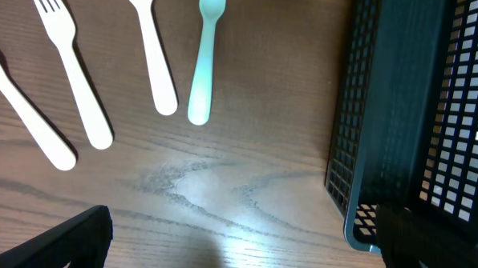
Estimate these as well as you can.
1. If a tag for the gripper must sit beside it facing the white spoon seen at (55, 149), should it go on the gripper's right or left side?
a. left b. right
a
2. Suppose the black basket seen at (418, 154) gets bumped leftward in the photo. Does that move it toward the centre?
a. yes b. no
a
